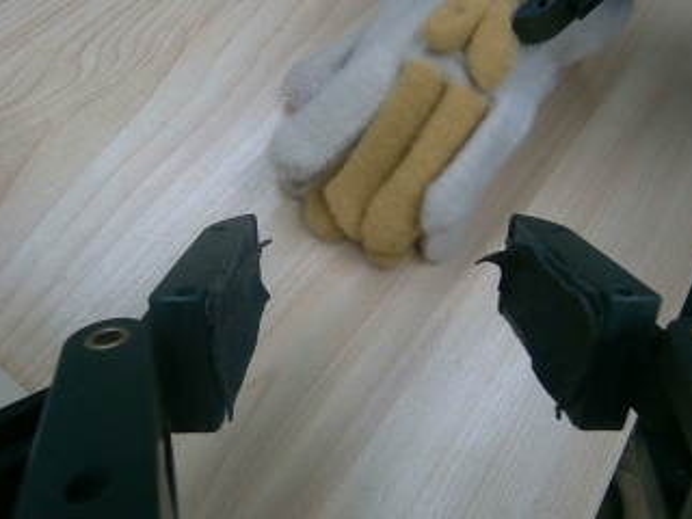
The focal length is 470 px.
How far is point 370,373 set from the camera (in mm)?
177

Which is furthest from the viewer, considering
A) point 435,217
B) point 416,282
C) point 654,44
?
point 654,44

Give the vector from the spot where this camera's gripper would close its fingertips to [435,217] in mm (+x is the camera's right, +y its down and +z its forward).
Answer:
(21, -17, 58)

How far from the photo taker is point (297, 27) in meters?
0.24

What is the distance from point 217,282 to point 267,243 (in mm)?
108

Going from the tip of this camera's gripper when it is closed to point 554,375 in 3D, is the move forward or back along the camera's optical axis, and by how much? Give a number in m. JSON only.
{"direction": "back", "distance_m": 0.025}

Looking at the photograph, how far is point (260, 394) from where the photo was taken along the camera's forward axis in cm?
16.7

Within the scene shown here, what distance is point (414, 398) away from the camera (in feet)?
0.58

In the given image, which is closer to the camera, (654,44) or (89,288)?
(89,288)

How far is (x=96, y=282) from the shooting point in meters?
0.17

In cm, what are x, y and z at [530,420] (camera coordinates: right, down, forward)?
(7.1, 6.2, 17.9)

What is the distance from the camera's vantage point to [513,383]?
0.604ft

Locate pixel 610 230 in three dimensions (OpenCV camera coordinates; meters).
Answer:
(0.127, -0.014, 0.222)

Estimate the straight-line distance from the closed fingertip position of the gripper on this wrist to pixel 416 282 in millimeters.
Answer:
85

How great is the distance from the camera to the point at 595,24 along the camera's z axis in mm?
214

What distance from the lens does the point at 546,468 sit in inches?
6.83

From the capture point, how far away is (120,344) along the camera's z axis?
0.07 meters

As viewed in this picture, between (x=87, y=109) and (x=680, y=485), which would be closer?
(x=680, y=485)

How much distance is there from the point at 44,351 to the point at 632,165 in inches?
10.88

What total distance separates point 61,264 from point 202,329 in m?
0.13

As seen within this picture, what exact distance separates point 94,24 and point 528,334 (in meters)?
0.23

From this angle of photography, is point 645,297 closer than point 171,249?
Yes

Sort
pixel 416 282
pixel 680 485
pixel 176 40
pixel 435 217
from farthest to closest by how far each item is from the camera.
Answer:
pixel 176 40
pixel 416 282
pixel 435 217
pixel 680 485

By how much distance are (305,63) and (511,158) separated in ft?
0.35

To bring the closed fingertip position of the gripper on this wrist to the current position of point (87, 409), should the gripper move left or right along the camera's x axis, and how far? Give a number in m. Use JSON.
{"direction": "left", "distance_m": 0.044}

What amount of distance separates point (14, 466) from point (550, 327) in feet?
0.29

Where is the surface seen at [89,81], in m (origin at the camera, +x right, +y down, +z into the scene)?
(-0.113, -0.079, 0.207)
